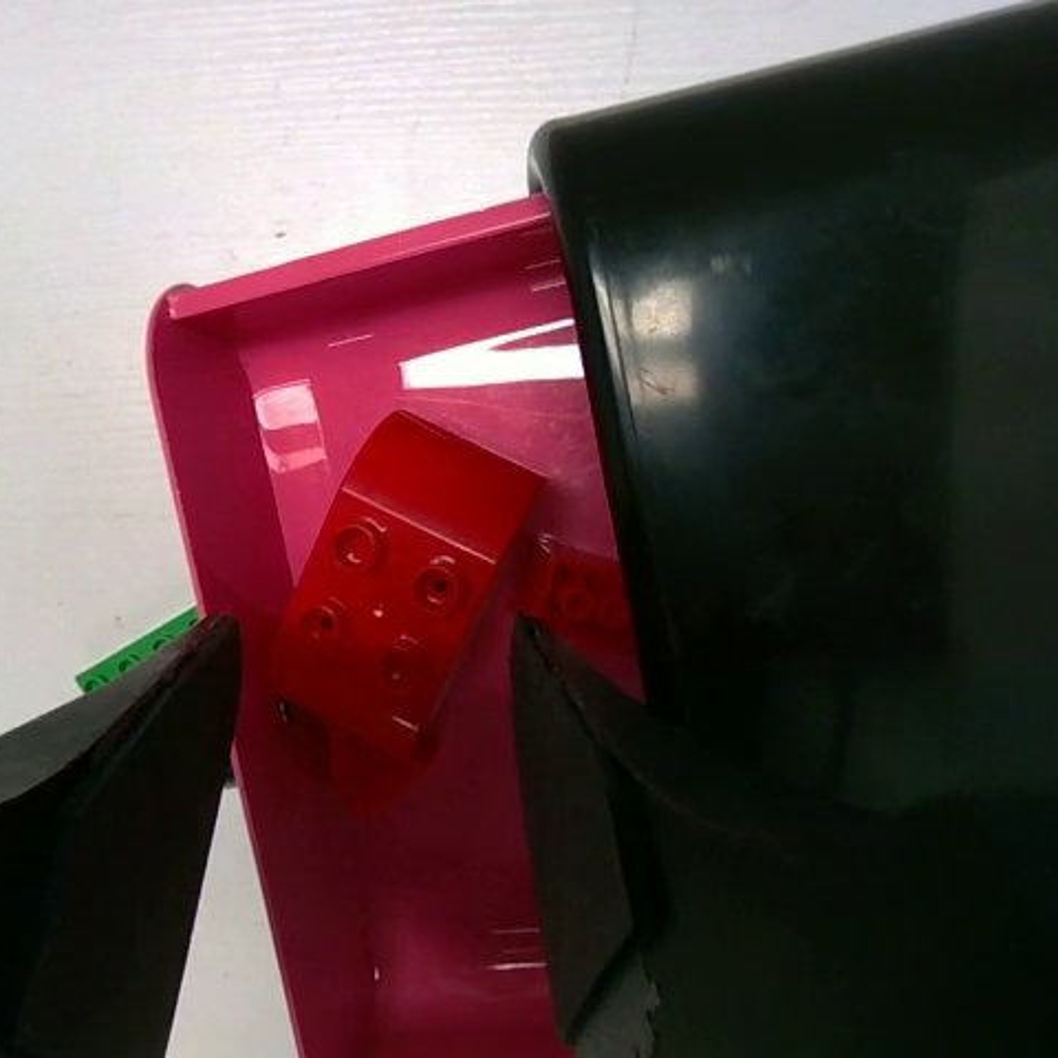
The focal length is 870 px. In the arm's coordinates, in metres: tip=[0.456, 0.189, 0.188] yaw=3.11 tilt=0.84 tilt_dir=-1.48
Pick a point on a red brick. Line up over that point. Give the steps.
Red brick: at (406, 585)
Spot straight below the gripper: (377, 634)
Error right in the image ≈ 0.005 m
Error up in the image ≈ 0.009 m
Image right, in the arm's axes = (cos(yaw), sin(yaw)) = (cos(3.11), sin(3.11)) = (-1.000, 0.032)
Image up, in the arm's axes = (-sin(yaw), cos(yaw)) = (-0.032, -1.000)
Move = error right × image right + error up × image up = 0.005 × (-1.000, 0.032) + 0.009 × (-0.032, -1.000) = (-0.005, -0.009) m
New position = tip + move = (0.456, 0.189) + (-0.005, -0.009) = (0.451, 0.180) m
Distance to move = √((-0.005)² + (-0.009)²) = 0.010 m
Lined up already (within 0.02 m)? 0.010 < 0.02, so yes
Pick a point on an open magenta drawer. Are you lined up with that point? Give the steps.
Open magenta drawer: at (208, 508)
Spot straight below the gripper: (377, 634)
Error right in the image ≈ -0.034 m
Error up in the image ≈ 0.022 m
Image right, in the arm's axes = (cos(yaw), sin(yaw)) = (cos(3.11), sin(3.11)) = (-1.000, 0.032)
Image up, in the arm's axes = (-sin(yaw), cos(yaw)) = (-0.032, -1.000)
Move = error right × image right + error up × image up = -0.034 × (-1.000, 0.032) + 0.022 × (-0.032, -1.000) = (0.033, -0.023) m
New position = tip + move = (0.456, 0.189) + (0.033, -0.023) = (0.489, 0.166) m
Distance to move = √(0.033² + (-0.023)²) = 0.040 m
Lined up (within 0.02 m)? 0.040 ≥ 0.02, so no
